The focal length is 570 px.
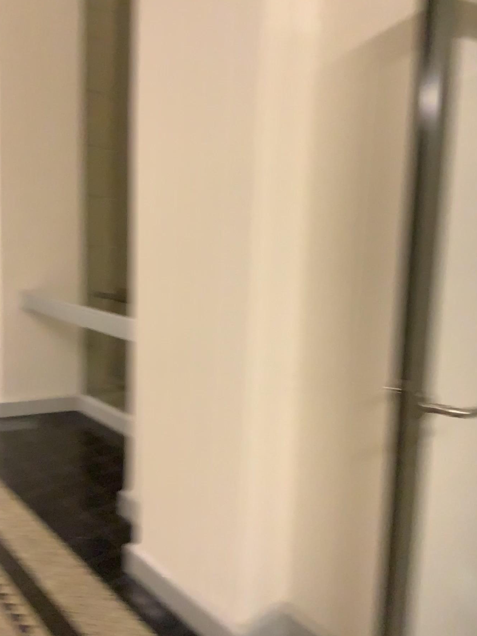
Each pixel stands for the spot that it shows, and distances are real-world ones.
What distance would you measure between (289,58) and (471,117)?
584mm

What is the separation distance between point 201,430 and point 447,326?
929 mm

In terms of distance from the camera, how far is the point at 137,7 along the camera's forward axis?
221cm

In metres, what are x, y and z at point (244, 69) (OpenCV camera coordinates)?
(0.02, -0.77, 1.77)

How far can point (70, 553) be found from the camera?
2592 mm

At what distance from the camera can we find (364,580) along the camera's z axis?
6.00 ft

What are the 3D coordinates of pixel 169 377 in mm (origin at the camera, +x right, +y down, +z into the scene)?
(-265, 225, 2190)

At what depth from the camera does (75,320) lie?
3.64 meters

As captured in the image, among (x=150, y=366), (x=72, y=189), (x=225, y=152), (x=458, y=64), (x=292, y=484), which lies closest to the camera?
(x=458, y=64)

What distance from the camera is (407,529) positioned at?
1475 mm

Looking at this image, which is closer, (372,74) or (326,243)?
(372,74)

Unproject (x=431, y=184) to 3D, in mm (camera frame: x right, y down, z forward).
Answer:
(451, -313, 1331)

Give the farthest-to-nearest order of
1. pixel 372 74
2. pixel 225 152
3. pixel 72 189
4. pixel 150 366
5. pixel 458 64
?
pixel 72 189, pixel 150 366, pixel 225 152, pixel 372 74, pixel 458 64

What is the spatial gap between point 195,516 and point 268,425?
50 cm

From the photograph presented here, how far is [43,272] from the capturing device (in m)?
4.31

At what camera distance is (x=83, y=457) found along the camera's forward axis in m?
3.64

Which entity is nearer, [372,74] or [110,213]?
[372,74]

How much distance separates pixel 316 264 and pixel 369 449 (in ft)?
2.03

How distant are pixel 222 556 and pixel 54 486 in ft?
5.04

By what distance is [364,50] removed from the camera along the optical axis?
1.70m

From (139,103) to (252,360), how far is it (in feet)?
3.72

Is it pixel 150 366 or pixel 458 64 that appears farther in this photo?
pixel 150 366

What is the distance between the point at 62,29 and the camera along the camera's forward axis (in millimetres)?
4157
